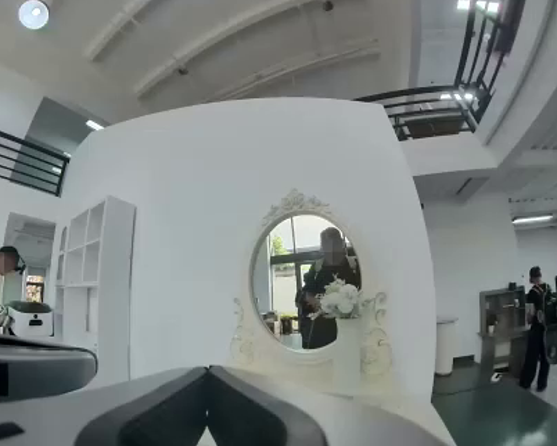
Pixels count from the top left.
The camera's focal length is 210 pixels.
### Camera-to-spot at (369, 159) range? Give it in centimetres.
approximately 89.1 cm

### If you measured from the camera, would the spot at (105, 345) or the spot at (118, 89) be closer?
the spot at (105, 345)

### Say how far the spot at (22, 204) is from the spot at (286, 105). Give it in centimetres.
approximately 361.5 cm

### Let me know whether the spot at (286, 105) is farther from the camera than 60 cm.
yes

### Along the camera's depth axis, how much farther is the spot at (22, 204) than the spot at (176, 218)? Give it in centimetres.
approximately 47.9 cm

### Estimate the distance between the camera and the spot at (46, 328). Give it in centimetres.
approximately 113.7 cm

